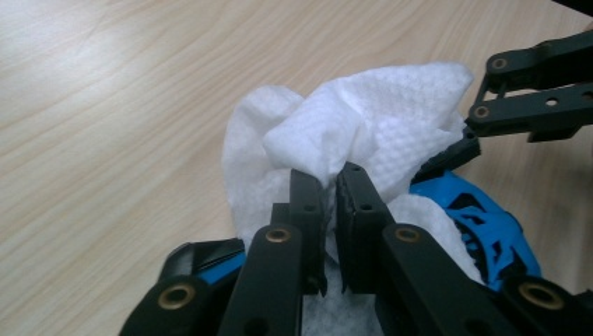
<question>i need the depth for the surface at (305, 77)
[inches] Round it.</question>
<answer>The surface at (305, 77) sits about 8 in away.</answer>
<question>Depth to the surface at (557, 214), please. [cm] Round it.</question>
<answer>Roughly 16 cm.</answer>
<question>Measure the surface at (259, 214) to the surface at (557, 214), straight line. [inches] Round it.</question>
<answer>Estimated: 6 in.</answer>
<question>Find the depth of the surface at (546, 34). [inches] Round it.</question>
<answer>Roughly 10 in from the viewpoint.</answer>
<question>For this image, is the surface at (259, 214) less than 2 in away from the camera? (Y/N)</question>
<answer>N</answer>
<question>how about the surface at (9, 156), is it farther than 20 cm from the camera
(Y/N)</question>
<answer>N</answer>
